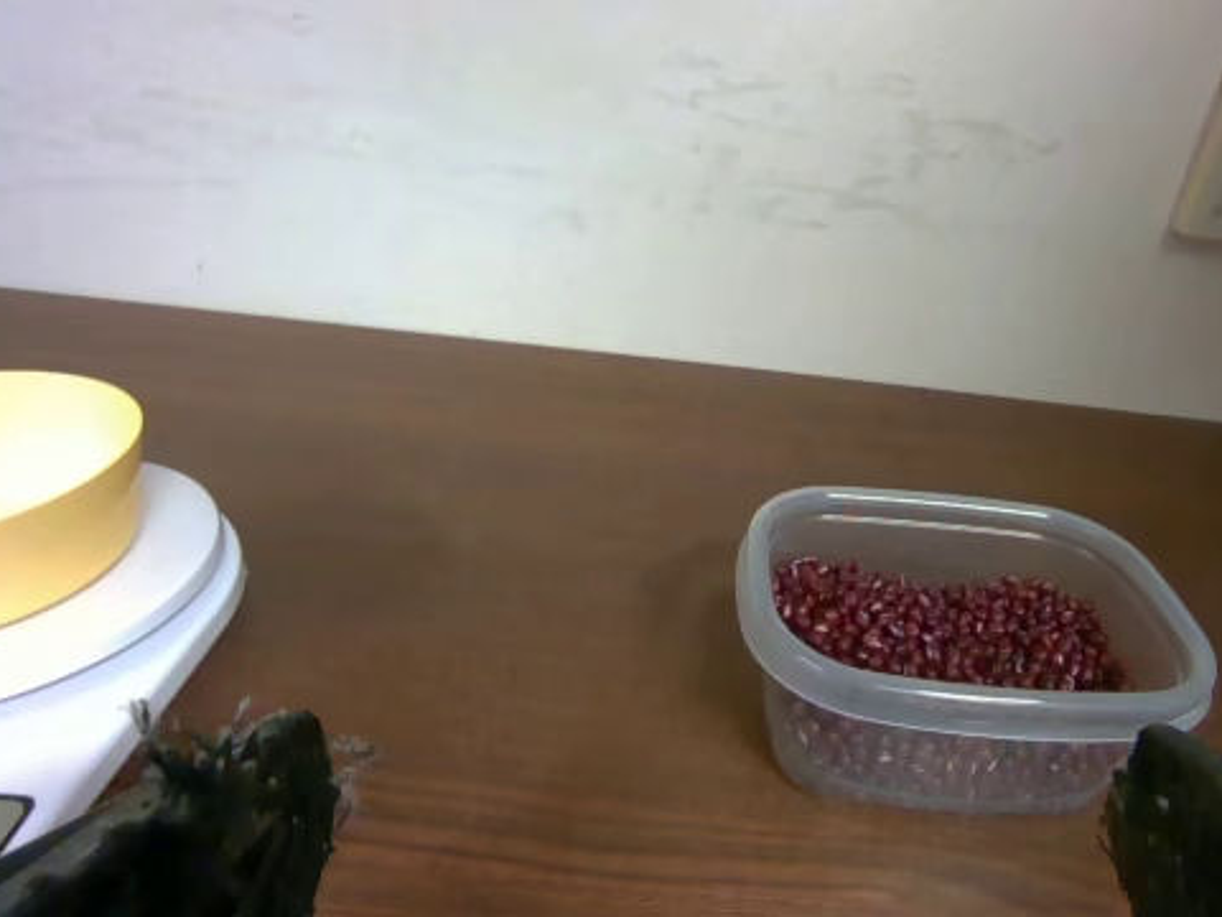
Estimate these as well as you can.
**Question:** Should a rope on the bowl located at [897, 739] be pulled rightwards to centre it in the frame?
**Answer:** no

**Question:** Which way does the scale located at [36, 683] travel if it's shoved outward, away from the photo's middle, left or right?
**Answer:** left

